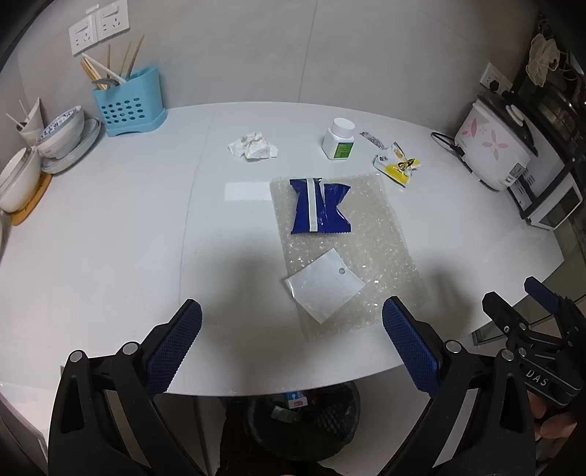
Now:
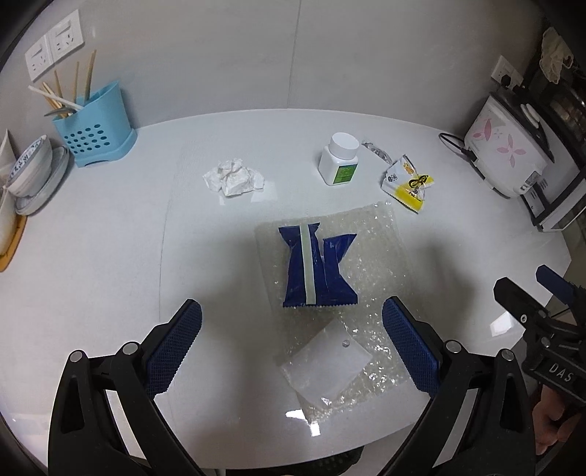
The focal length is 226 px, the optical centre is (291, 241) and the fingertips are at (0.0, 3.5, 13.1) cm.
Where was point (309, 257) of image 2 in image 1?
[313, 199]
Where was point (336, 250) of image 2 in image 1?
[334, 193]
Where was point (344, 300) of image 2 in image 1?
[340, 229]
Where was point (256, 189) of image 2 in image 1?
[271, 157]
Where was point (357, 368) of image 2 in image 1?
[352, 292]
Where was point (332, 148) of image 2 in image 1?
[334, 128]
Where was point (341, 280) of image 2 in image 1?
[338, 215]
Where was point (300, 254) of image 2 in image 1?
[306, 197]
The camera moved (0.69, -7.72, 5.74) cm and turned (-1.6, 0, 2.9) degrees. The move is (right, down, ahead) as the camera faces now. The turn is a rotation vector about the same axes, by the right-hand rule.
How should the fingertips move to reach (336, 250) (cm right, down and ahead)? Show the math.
Match in image 1: (334, 193)
Lens distortion: small
Corrected for the turn = (334, 193) rotated by (1.6, 0, -2.9) degrees = (332, 184)
Parallax in y = 184 - 250 = -66 px
Pixels from centre = 184 - 241 = -57 px
Depth = (focal length * move down - pixels from centre * move ahead) / parallax = (226 * (-7.72) - (-57) * 5.74) / (-66) = (-1744.72 - (-327.18)) / (-66) = -1417.54 / (-66) = 21.5 cm
Right of the camera ≈ 4.3 cm
Down from the camera ≈ 1.0 cm
From the fingertips = (right, down, depth) - fingertips = (4.3, 1.0, 21.5) - (0.0, 3.5, 13.1) = (4.3, -2.5, 8.4) cm
If I closed now, would that point be between the fingertips? no
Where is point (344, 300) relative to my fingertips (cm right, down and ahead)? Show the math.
Match in image 1: (340, 229)
Lens distortion: small
Corrected for the turn = (340, 229) rotated by (1.6, 0, -2.9) degrees = (339, 220)
Parallax in y = 220 - 300 = -80 px
Pixels from centre = 220 - 241 = -21 px
Depth = (focal length * move down - pixels from centre * move ahead) / parallax = (226 * (-7.72) - (-21) * 5.74) / (-80) = (-1744.72 - (-120.54)) / (-80) = -1624.18 / (-80) = 20.3 cm
Right of the camera ≈ 5.0 cm
Down from the camera ≈ 5.5 cm
From the fingertips = (right, down, depth) - fingertips = (5.0, 5.5, 20.3) - (0.0, 3.5, 13.1) = (5.0, 2.0, 7.2) cm
If I closed now, would that point be between the fingertips? no
